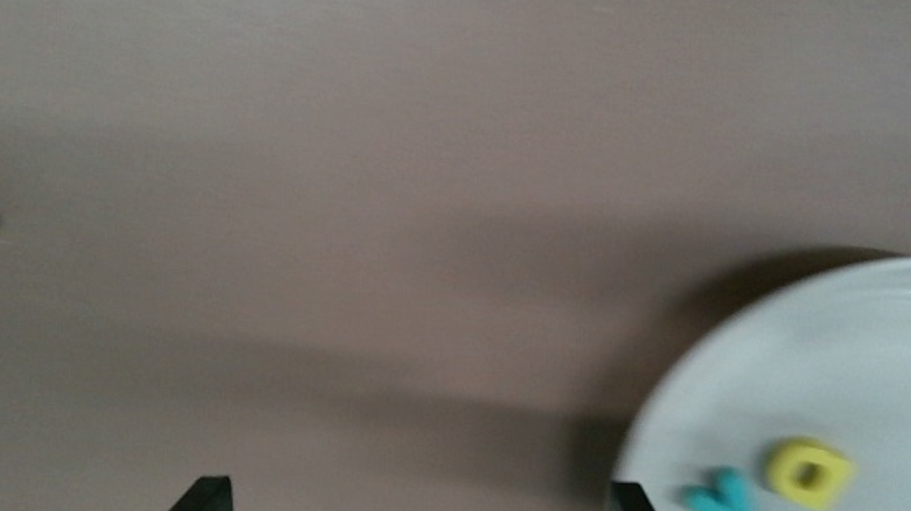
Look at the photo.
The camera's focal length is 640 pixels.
Question: Which border of the image, right or left, is farther from the yellow letter?
Answer: Left.

Question: Sideways bump of the yellow letter with the gripper: leading edge is right or left, camera view?
Answer: Right.

